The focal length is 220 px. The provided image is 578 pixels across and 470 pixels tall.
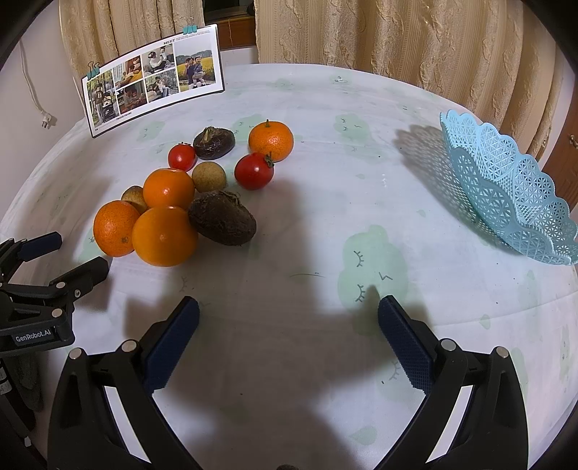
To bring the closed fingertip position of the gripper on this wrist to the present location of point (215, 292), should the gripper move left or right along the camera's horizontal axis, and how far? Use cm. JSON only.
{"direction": "left", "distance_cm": 4.2}

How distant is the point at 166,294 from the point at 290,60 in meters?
0.715

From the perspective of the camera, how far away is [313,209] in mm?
154

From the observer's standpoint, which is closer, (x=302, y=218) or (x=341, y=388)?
(x=341, y=388)

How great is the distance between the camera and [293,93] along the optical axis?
0.987 feet

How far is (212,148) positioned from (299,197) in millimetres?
94

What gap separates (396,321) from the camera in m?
0.087

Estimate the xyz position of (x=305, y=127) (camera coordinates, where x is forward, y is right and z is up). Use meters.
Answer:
(0.227, 0.021, 0.122)

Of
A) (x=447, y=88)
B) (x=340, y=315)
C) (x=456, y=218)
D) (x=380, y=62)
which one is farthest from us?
(x=447, y=88)

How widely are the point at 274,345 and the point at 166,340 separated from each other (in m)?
0.054

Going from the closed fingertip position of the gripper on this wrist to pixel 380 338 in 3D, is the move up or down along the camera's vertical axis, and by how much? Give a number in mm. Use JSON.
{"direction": "down", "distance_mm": 18}

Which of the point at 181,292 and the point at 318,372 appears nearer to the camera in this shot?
the point at 318,372

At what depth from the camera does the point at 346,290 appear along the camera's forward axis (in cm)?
12.0

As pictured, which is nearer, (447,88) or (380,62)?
(380,62)

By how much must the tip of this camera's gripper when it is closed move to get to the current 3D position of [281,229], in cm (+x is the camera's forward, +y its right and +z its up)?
(1.6, -0.5, 4.2)

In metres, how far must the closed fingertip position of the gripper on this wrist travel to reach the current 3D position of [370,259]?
0.055

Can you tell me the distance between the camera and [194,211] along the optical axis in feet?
0.372

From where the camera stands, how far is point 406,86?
345mm

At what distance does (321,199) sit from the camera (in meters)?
0.160

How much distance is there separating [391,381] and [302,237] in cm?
10.2

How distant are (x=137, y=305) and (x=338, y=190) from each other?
0.164 metres

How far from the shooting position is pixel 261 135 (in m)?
0.168

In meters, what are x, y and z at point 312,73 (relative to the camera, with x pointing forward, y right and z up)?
(0.355, 0.051, 0.327)

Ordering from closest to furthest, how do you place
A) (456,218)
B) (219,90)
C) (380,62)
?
(456,218) < (219,90) < (380,62)

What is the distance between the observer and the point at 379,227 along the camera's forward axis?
14.4cm

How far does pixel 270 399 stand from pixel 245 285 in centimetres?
6.4

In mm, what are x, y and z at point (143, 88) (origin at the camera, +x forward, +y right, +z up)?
(276, -263, 274)
